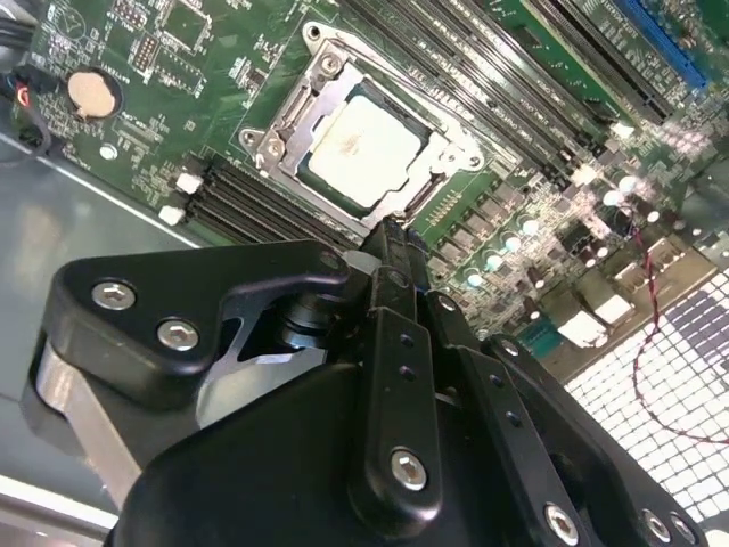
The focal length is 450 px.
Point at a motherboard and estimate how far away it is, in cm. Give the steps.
Location: (525, 131)
Opposite edges: (91, 173), (701, 173)
Span in pixels = 701 - 91 = 610 px
True span: about 30.4 cm
Depth = focal length * true span / span in pixels = 450 * 30.4 / 610 = 22.4 cm
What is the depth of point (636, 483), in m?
0.085
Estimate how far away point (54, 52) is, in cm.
19.4
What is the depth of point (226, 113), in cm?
20.8
